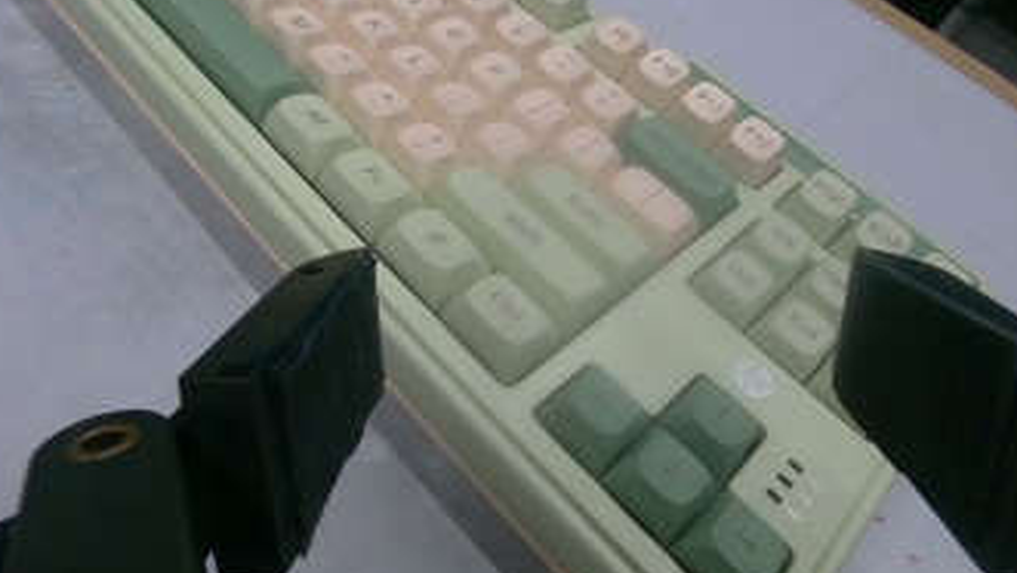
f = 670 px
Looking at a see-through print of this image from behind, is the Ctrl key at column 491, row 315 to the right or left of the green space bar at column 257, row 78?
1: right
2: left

2: left

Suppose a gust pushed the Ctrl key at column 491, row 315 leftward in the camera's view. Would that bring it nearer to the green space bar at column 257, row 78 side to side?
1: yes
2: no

1: yes

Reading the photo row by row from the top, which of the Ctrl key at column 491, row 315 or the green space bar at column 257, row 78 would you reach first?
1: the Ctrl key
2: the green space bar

2: the green space bar

